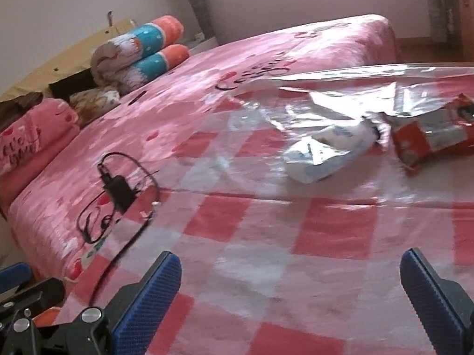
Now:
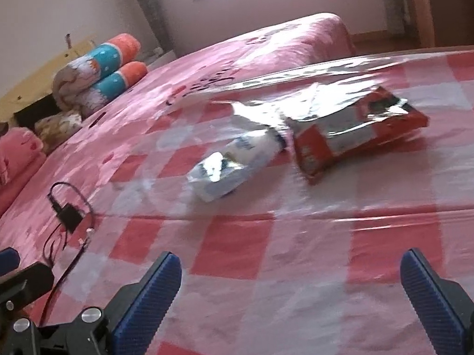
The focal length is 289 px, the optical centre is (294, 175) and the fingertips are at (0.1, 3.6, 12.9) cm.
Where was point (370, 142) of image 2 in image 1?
[462, 143]
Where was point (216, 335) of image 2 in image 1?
[329, 314]
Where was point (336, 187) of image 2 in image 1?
[433, 180]
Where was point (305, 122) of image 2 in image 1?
[403, 118]
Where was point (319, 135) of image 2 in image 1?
[419, 131]
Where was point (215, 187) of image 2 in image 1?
[315, 170]
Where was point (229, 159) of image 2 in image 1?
[325, 145]
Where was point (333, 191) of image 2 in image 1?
[432, 183]
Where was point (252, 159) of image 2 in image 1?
[353, 146]
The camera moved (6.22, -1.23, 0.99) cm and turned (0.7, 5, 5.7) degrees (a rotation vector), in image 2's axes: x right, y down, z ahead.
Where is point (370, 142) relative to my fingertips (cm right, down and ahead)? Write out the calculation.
In image 1: (462, 143)
Lens distortion: too large to triangulate
Depth by eye: about 21.7 cm
Right of the camera: about 5.9 cm
Down from the camera: about -2.5 cm
Offset = (right, down, depth) - fingertips = (5.9, -2.5, 21.7) - (0.1, 3.6, 12.9) = (5.8, -6.1, 8.8) cm
Between the fingers? no
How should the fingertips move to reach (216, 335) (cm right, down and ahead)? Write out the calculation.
In image 1: (329, 314)
Lens distortion: too large to triangulate
Depth by eye: about 14.9 cm
Right of the camera: about -4.6 cm
Down from the camera: about 9.6 cm
Offset = (right, down, depth) - fingertips = (-4.6, 9.6, 14.9) - (0.1, 3.6, 12.9) = (-4.7, 6.0, 2.0) cm
Between the fingers? no
